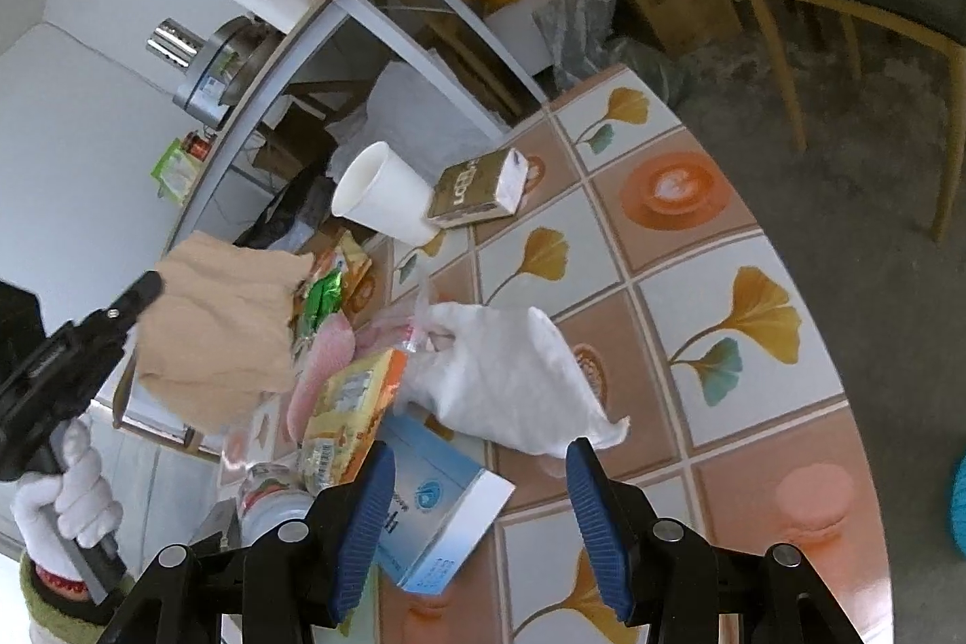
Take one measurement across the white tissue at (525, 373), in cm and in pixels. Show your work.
Physical span: about 7.1 cm
Edges: (503, 445), (544, 312)
Span in pixels = sqrt((544 - 503)^2 + (445 - 312)^2) = 139 px
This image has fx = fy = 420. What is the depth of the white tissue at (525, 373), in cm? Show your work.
Distance from the camera = focal length * physical span / span in pixels = 420 * 7.1 / 139 = 21.5 cm
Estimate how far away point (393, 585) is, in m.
0.218
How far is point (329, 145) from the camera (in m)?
1.296
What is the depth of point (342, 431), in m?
0.207
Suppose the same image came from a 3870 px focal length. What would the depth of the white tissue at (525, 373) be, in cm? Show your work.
Distance from the camera = focal length * physical span / span in pixels = 3870 * 7.1 / 139 = 197.7 cm
